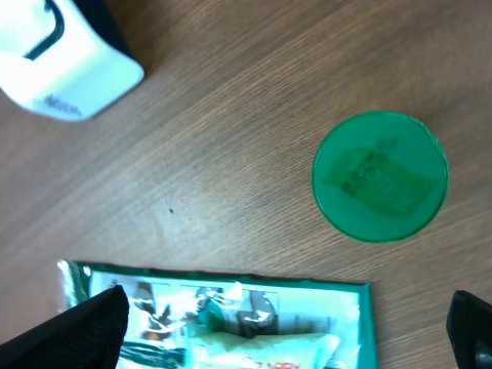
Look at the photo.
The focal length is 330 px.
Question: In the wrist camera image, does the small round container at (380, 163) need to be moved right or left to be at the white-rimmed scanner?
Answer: left

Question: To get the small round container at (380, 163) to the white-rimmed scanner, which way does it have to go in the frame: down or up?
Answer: up

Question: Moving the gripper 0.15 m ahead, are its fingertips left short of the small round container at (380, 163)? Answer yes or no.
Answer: no

